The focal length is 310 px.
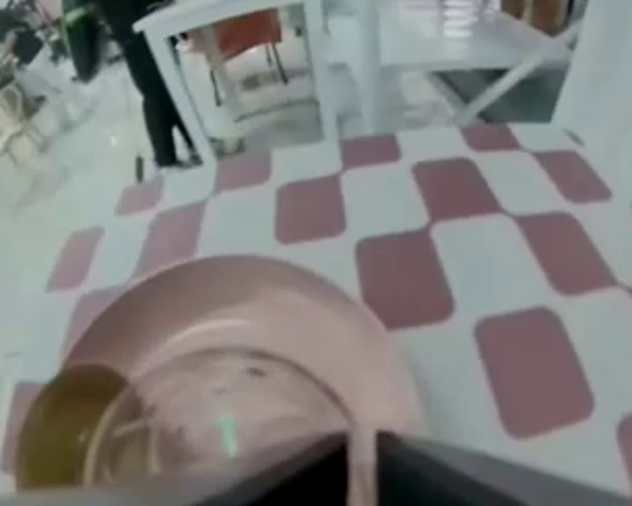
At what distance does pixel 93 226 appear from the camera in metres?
0.333

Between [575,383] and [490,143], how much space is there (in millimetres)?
255

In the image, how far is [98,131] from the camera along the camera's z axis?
2415 mm

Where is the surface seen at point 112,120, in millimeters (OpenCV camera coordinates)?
(-1804, -1174, 2469)

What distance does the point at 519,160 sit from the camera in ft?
0.899

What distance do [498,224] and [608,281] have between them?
101mm

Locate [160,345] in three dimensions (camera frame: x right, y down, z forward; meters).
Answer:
(-0.118, 0.067, 0.217)

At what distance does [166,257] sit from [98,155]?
2452 millimetres

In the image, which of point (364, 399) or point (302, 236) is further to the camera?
point (302, 236)

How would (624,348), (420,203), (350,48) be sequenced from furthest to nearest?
(350,48) → (420,203) → (624,348)

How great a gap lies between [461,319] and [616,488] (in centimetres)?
14.8

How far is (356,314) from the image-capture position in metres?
0.172

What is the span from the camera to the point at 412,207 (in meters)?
0.258

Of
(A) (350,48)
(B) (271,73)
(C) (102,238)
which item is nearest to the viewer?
(C) (102,238)

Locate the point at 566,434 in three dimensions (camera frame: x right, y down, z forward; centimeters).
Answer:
(14.5, 10.6, 12.7)

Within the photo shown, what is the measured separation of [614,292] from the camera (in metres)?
0.170

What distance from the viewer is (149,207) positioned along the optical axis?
1.085ft

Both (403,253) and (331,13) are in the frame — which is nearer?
(403,253)

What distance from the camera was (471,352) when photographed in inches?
6.84

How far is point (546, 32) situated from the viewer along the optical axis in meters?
1.050

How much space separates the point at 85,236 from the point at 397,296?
348 mm

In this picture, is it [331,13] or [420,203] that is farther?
[331,13]

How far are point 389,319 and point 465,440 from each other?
9.1cm
